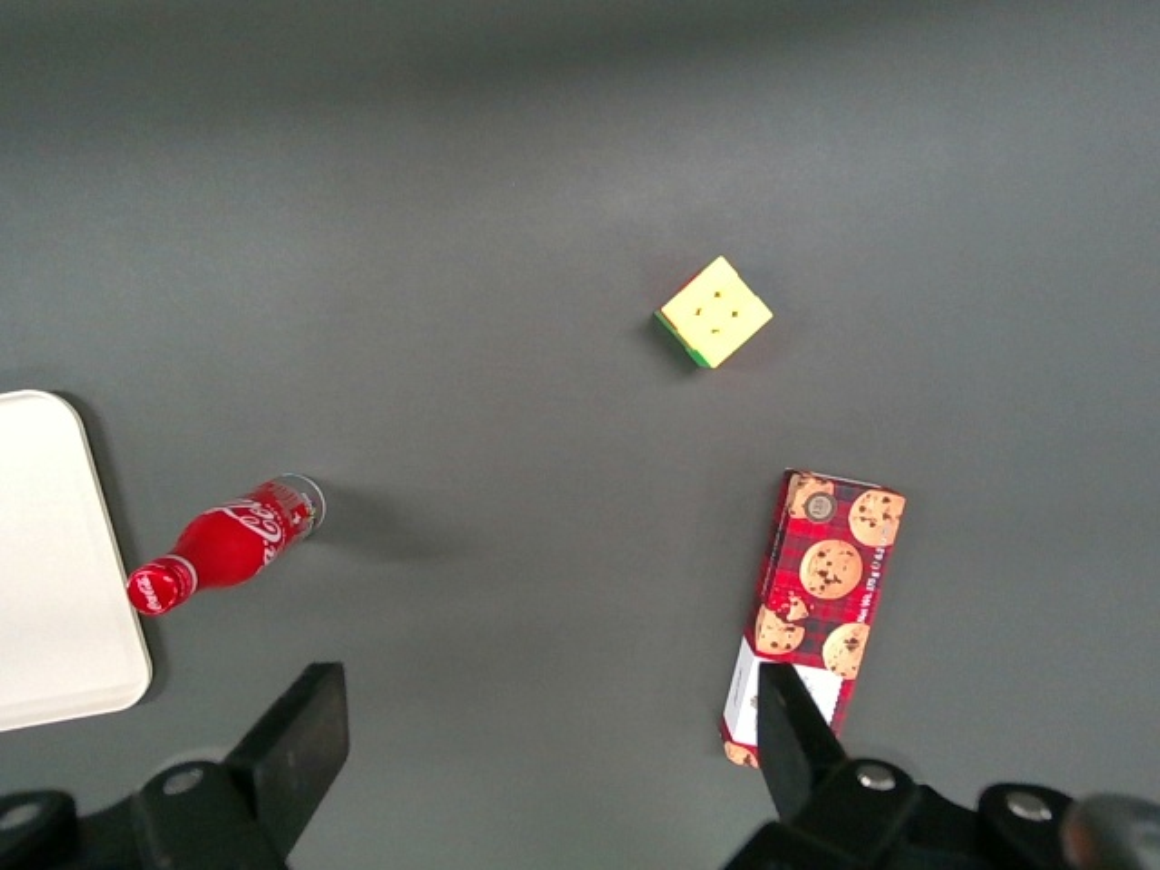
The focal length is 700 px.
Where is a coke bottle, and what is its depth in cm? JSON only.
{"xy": [223, 544], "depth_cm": 43.4}
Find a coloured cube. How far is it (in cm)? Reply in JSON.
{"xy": [715, 312], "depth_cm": 49.0}
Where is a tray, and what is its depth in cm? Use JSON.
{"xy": [58, 562], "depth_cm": 55.8}
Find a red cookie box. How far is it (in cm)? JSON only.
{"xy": [812, 617], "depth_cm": 54.1}
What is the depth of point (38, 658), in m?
0.57
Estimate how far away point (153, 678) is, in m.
0.58
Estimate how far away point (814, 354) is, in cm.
55.4
